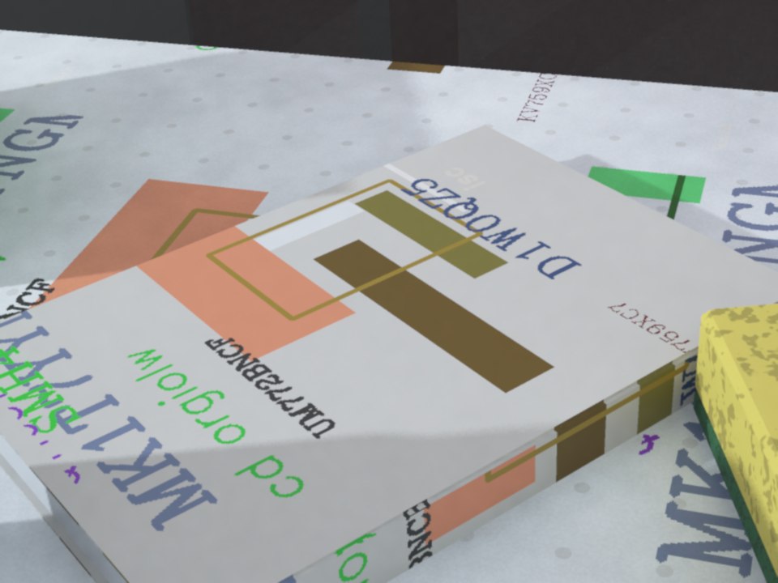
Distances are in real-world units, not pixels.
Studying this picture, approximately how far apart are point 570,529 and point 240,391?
0.284 feet

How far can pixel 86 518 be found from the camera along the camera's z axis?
30.0cm

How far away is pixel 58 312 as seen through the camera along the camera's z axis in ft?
1.213

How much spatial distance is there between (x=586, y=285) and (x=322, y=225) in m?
0.082

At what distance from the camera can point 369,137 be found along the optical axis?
0.483 m

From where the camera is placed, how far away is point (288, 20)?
2225 mm

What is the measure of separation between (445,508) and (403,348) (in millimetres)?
56

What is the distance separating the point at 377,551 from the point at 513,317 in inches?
3.39

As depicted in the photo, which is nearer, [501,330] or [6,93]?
[501,330]

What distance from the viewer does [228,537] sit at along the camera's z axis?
0.293 meters

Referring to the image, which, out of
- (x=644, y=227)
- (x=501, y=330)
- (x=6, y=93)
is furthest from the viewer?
(x=6, y=93)

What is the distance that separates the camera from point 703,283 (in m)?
0.365

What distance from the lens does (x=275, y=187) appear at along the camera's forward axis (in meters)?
0.456

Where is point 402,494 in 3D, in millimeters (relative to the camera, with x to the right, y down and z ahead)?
(3, 45, 302)

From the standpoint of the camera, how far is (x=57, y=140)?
49.4 cm

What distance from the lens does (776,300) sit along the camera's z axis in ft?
1.172

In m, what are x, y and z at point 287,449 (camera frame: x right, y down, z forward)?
(-0.023, 0.037, 0.317)

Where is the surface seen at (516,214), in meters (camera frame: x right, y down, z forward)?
(0.037, -0.023, 0.401)

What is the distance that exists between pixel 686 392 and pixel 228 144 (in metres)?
0.206

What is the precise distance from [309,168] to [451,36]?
57.39 inches

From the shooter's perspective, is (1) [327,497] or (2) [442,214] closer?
(1) [327,497]

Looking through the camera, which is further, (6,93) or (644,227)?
(6,93)

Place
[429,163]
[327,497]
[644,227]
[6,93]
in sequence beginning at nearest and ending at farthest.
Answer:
[327,497], [644,227], [429,163], [6,93]
